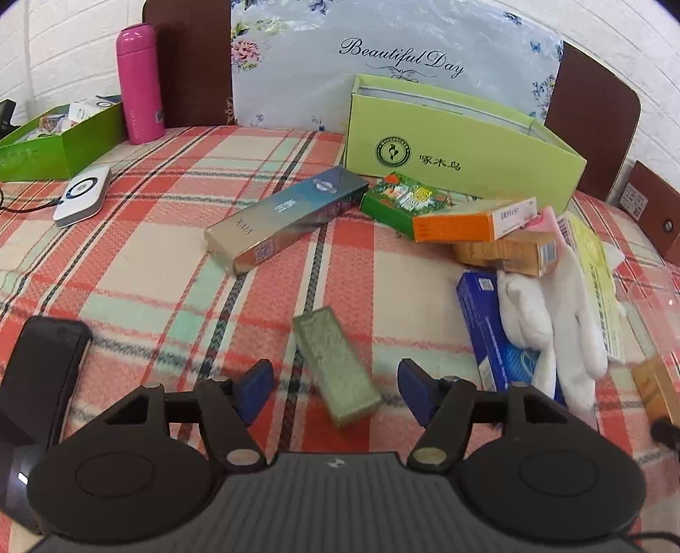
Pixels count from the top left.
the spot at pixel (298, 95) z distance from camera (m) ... 0.394
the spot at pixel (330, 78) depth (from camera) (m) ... 0.372
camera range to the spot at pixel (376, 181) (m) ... 0.316
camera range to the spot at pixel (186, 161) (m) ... 0.324
